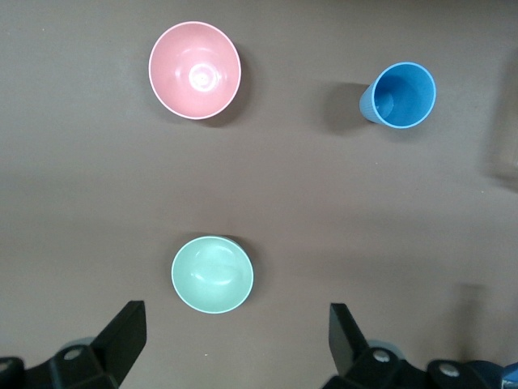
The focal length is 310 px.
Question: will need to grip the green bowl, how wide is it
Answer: ~136 millimetres

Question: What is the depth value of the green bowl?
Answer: ~562 millimetres

